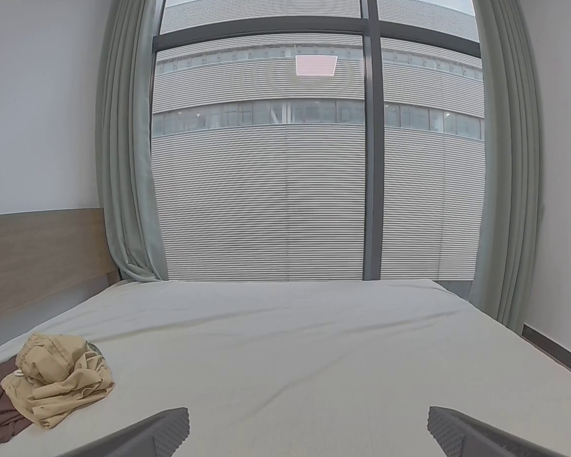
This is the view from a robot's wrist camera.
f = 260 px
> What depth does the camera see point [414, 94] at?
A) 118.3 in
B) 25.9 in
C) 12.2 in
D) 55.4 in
D
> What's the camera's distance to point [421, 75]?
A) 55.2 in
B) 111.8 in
A
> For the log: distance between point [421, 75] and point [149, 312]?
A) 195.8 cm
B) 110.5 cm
A
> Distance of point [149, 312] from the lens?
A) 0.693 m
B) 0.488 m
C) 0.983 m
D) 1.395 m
C
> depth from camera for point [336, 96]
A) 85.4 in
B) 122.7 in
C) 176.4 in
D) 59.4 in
D
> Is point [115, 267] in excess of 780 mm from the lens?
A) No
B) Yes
B
